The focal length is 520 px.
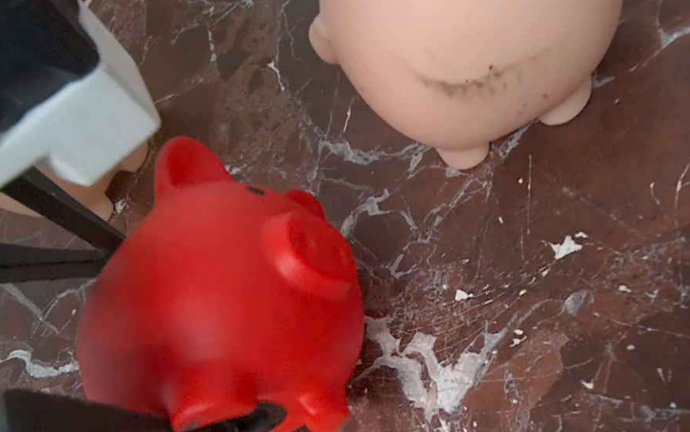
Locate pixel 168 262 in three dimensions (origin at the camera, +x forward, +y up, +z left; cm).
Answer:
(19.9, -1.7, 6.0)

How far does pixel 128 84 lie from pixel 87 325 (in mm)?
107

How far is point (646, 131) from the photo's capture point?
0.207m

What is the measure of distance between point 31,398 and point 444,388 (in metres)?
0.147

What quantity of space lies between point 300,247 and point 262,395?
0.052 metres

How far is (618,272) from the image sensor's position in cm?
19.4

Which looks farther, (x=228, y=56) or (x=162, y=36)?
(x=162, y=36)

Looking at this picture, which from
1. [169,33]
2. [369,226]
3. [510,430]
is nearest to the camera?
[510,430]

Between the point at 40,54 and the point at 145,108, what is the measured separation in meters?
0.024

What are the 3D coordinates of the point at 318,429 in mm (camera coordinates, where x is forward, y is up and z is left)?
(207, -80, 10)

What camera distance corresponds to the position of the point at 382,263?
26.5cm

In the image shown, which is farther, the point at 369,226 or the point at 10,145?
the point at 369,226

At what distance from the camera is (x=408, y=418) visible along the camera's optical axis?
22.7 centimetres

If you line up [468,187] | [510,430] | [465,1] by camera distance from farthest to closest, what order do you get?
1. [468,187]
2. [510,430]
3. [465,1]

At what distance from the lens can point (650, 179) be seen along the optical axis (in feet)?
0.654

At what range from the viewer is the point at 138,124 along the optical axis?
151mm

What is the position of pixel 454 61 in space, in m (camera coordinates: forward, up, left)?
(0.185, 0.047, -0.038)

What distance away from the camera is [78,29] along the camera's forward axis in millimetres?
136

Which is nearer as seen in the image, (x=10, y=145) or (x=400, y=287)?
(x=10, y=145)

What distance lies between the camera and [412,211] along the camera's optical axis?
10.45 inches

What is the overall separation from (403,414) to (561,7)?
0.163m

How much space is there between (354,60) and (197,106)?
22.3cm

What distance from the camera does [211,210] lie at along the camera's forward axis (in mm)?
208
